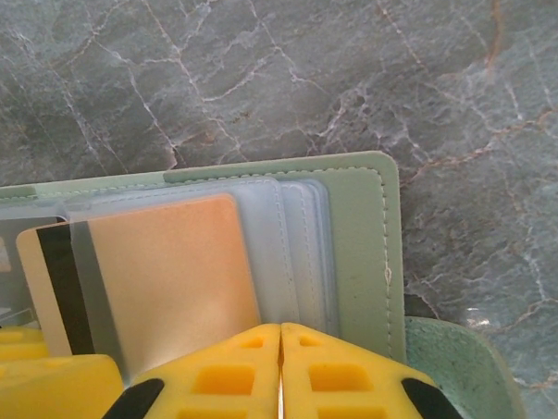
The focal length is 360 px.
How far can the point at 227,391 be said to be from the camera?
0.071 metres

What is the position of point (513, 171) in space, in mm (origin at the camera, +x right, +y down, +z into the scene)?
(51, -8, 77)

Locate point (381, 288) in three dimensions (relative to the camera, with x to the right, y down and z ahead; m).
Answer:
(0.024, 0.019, 0.085)

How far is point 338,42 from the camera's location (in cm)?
7.9

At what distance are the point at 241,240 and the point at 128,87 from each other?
0.165ft

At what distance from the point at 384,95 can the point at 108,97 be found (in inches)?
2.80

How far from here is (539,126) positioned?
0.074 m

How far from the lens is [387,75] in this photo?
0.258 ft

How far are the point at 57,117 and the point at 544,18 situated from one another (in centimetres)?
11.9

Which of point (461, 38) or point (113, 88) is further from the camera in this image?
point (113, 88)

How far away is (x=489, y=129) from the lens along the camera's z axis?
0.251 ft

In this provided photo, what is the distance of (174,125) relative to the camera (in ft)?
0.307

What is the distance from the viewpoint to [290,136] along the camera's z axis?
87 millimetres

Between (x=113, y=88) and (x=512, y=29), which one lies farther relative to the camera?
(x=113, y=88)

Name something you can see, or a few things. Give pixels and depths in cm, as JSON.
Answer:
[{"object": "tan-orange card", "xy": [167, 271], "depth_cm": 8.9}, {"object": "sage-green card holder", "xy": [359, 252], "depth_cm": 8.4}]

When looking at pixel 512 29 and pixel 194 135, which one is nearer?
pixel 512 29

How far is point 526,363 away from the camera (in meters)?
0.086

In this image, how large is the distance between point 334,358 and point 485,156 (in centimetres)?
5.4
